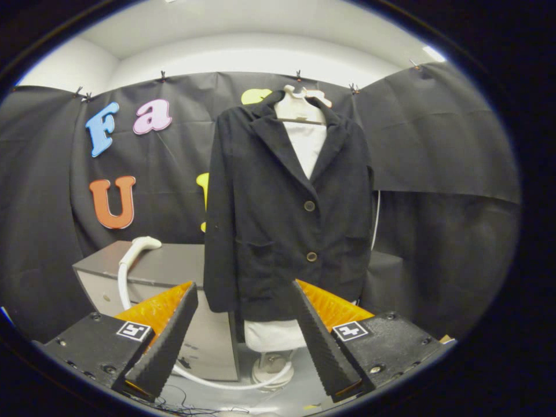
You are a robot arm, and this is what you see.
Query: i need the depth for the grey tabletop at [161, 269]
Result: Approximately 417 mm.
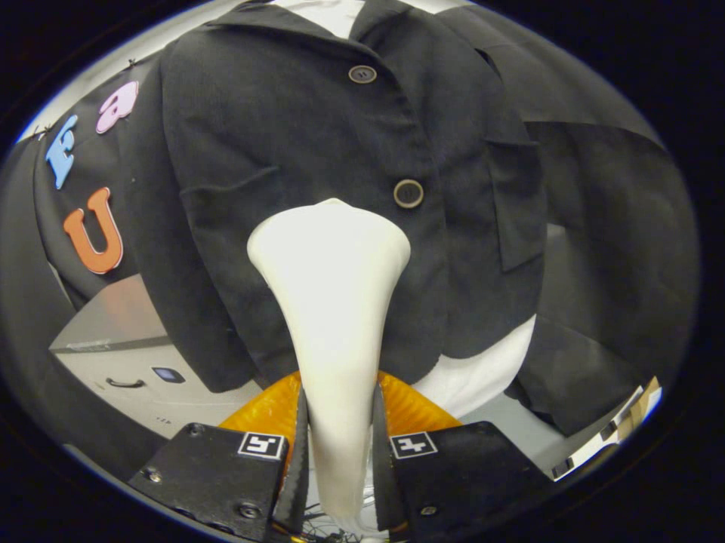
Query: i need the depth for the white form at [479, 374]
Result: Approximately 296 mm.
